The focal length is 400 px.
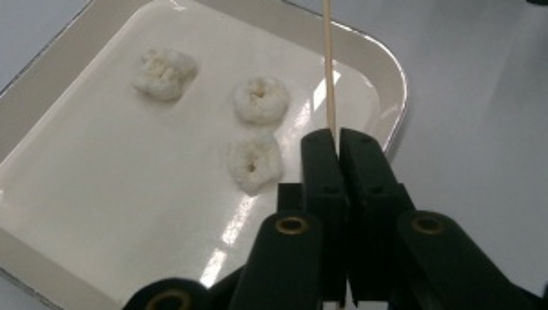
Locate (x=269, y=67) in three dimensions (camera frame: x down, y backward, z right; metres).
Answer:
(-0.041, -0.185, -0.002)

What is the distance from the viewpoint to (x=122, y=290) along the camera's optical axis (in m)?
0.15

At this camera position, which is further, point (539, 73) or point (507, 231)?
point (539, 73)

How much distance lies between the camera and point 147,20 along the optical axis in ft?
0.65

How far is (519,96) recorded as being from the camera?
176 mm

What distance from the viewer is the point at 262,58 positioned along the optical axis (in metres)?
0.19

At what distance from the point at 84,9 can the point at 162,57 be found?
4.5 cm

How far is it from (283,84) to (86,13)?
9.7 centimetres

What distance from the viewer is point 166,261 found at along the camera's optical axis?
0.15 metres

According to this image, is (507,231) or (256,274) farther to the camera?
(507,231)

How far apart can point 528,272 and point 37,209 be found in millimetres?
197

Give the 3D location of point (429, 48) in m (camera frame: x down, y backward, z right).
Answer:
(-0.053, -0.188, 0.076)

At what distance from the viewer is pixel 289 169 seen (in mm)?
166

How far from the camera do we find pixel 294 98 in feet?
0.58

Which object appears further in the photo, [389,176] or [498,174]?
[498,174]

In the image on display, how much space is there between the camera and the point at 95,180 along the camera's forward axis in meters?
0.17

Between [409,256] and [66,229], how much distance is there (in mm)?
144
